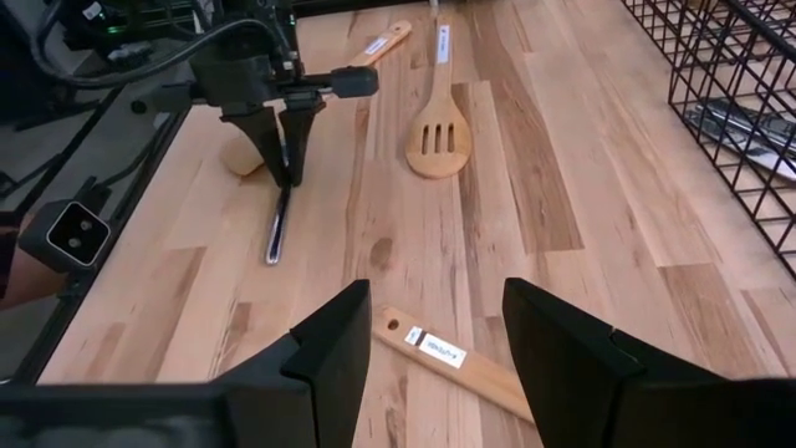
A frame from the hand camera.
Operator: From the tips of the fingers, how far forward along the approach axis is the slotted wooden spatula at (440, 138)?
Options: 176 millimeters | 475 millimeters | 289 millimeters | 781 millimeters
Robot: 289 millimeters
